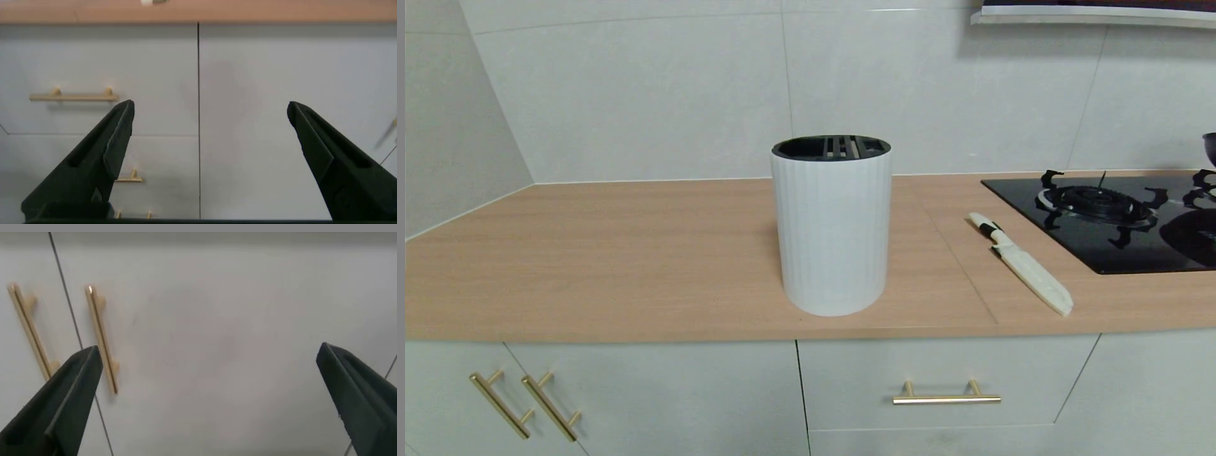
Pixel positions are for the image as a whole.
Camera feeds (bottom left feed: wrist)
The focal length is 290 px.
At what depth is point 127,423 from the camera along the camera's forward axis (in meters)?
0.442

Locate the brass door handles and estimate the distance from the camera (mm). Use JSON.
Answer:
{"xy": [101, 334], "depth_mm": 328}

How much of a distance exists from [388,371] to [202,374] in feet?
0.818

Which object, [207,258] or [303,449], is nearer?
[207,258]

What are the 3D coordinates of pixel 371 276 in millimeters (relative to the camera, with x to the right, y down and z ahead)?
(179, -70, 309)

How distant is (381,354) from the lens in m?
0.372

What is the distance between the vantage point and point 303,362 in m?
0.375

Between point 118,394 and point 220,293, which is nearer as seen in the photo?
point 220,293

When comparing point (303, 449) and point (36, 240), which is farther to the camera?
point (303, 449)

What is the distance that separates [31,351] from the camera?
0.354m

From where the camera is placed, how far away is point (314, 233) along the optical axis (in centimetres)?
28.2

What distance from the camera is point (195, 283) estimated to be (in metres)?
0.307

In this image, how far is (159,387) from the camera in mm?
396

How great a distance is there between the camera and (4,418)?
1.399 feet

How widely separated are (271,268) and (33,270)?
0.240 meters

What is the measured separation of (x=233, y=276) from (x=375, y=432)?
0.238 meters

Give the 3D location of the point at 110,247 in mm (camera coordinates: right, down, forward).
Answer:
(-85, -93, 282)

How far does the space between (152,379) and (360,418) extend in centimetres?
31.3
